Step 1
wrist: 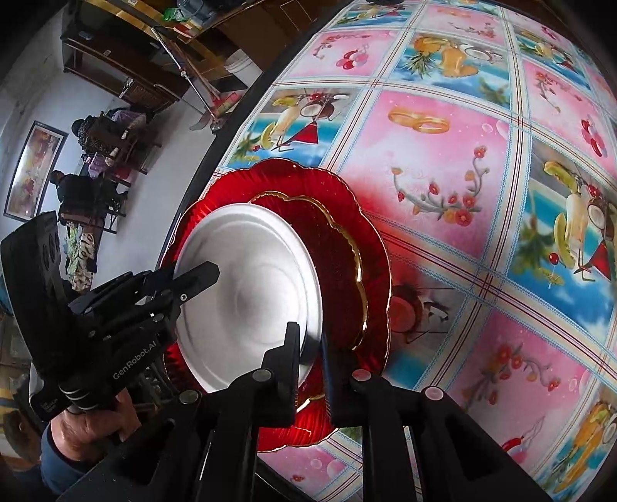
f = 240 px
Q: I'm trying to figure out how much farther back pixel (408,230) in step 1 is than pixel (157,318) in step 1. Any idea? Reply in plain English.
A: It's 1.7 inches farther away.
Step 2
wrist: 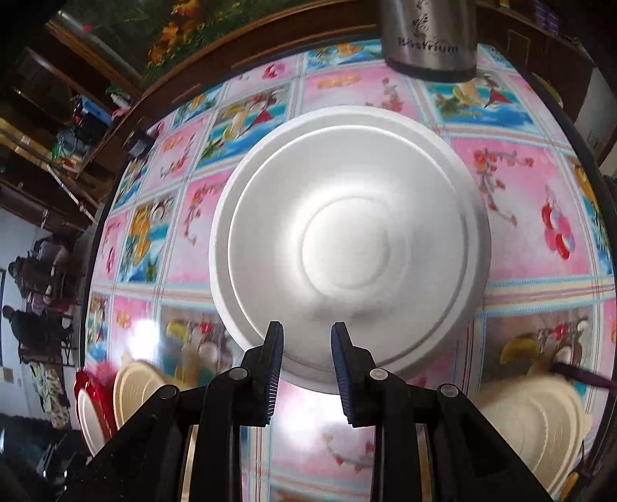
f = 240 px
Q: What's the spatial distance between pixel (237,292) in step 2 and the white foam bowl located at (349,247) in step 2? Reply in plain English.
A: Close to 3.2 inches.
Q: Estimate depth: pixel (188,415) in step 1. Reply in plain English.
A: The camera is 2.2 inches from pixel (188,415) in step 1.
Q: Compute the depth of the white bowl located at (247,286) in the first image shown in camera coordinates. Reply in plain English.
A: I'd say 6.9 inches.
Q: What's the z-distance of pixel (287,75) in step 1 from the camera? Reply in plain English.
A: Somewhere near 9.7 inches.
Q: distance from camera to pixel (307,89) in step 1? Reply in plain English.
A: The depth is 8.8 inches.
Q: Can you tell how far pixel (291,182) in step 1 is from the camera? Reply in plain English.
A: I'd say 6.2 inches.
